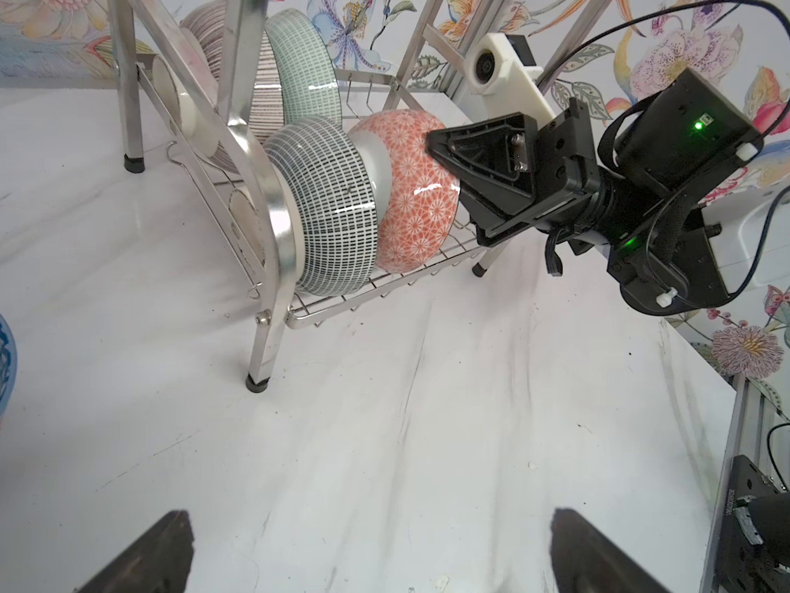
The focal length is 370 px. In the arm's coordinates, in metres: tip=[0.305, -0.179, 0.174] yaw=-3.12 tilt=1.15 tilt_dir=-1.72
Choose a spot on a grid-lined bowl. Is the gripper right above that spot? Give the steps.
Grid-lined bowl: at (309, 148)
Going straight down, the gripper lands at: (266, 588)
Error right in the picture ≈ -0.029 m (measured in the arm's xy plane; from this camera angle, the point appears right of the landing spot)
Error up in the picture ≈ 0.185 m
Picture right, in the arm's axes = (cos(yaw), sin(yaw)) = (cos(-3.12), sin(-3.12)) = (-1.000, -0.022)
Picture up, in the arm's axes = (-sin(yaw), cos(yaw)) = (0.022, -1.000)
Move = error right × picture right + error up × picture up = -0.029 × (-1.000, -0.022) + 0.185 × (0.022, -1.000) = (0.033, -0.184) m
New position = tip + move = (0.305, -0.179) + (0.033, -0.184) = (0.338, -0.363) m
Distance to move = √(0.033² + (-0.184)²) = 0.187 m
Lined up (within 0.02 m)? 0.187 ≥ 0.02, so no
